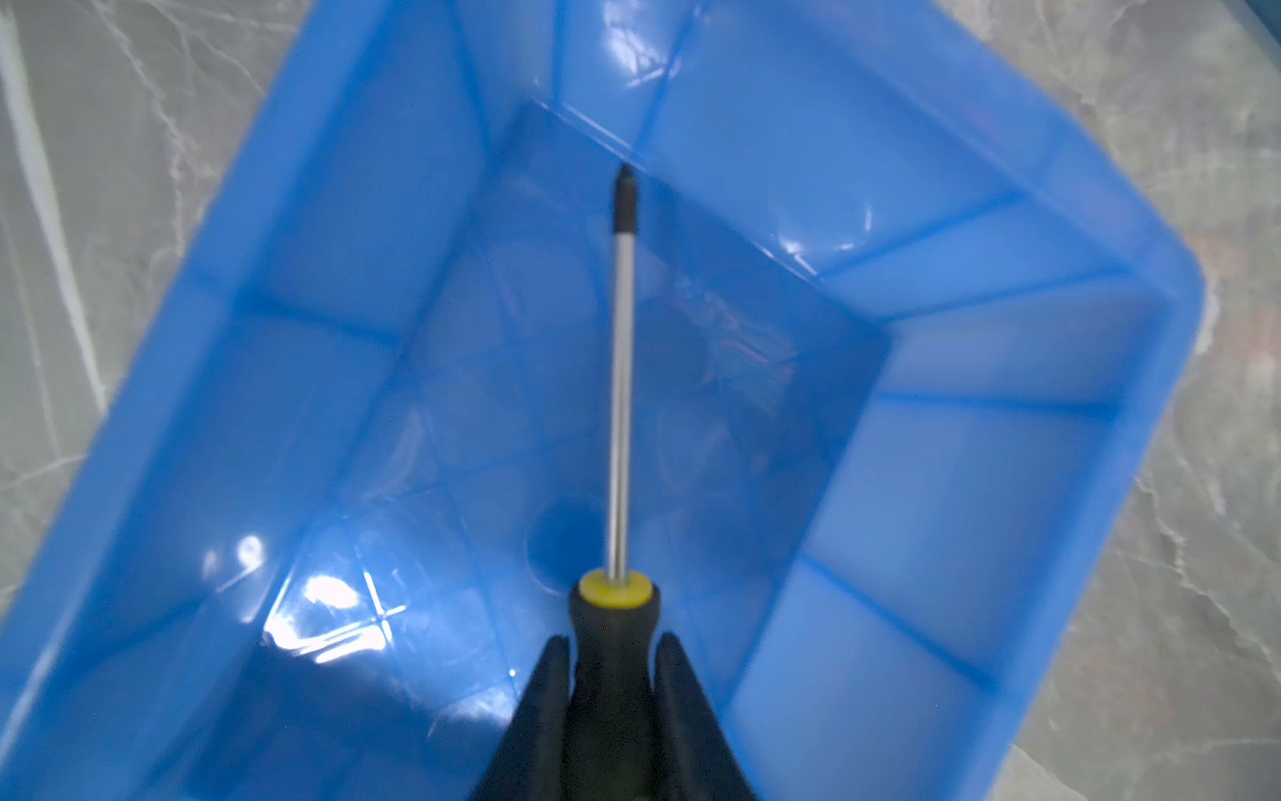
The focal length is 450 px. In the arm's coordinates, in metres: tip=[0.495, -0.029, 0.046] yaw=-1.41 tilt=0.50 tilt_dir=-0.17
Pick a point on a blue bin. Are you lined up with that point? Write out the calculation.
Blue bin: pixel (971, 348)
Going straight down, the gripper lands at: (599, 607)
Gap right in the image: about 0.078 m
Gap up in the image: about 0.062 m
Image right, in the arm's axes = (cos(yaw), sin(yaw)) = (cos(-1.41), sin(-1.41)) = (0.160, -0.987)
Image up, in the arm's axes = (-sin(yaw), cos(yaw)) = (0.987, 0.160)
Move = gap right * image right + gap up * image up = 0.078 * (0.160, -0.987) + 0.062 * (0.987, 0.160) = (0.074, -0.067) m
New position = tip + move = (0.495, -0.029) + (0.074, -0.067) = (0.569, -0.096) m
Length of the move = sqrt(0.074^2 + (-0.067)^2) = 0.100 m
Lined up (within 0.02 m)? 0.100 >= 0.02, so no
